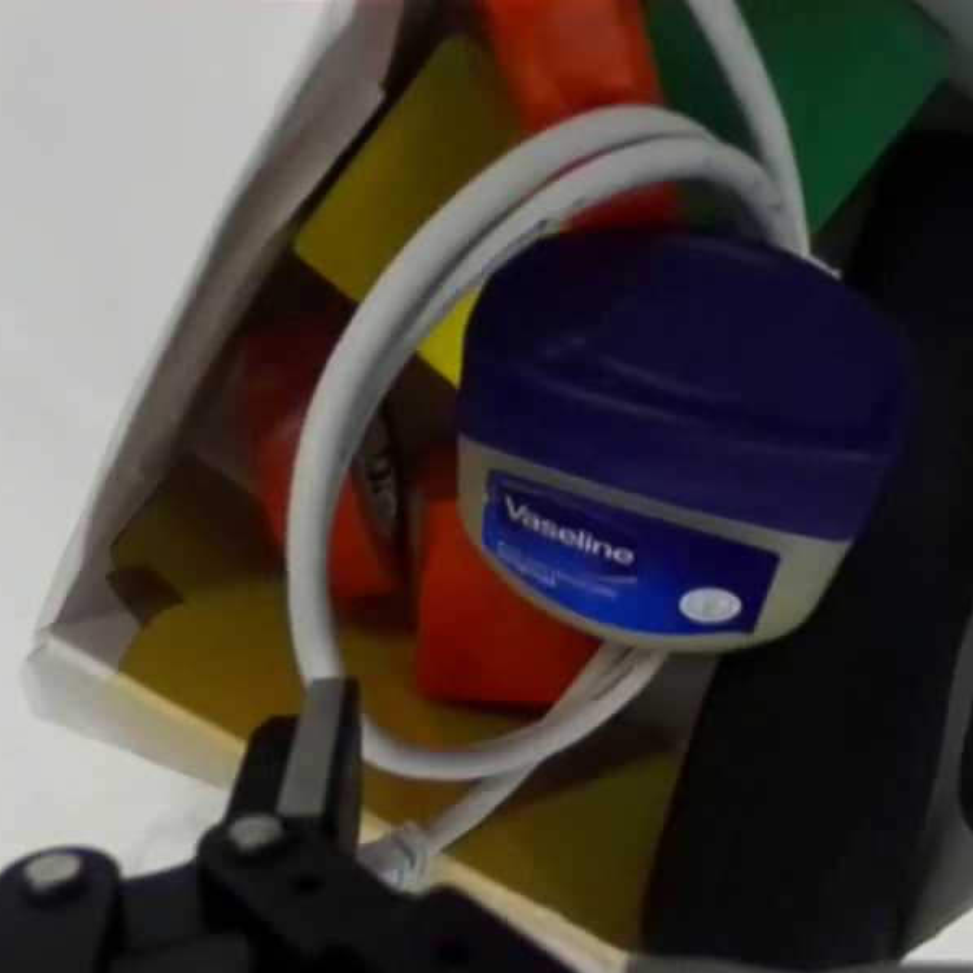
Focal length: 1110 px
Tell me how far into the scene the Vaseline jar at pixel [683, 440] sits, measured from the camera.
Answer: roughly 166 millimeters
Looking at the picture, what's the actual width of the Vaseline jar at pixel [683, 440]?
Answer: roughly 67 millimeters
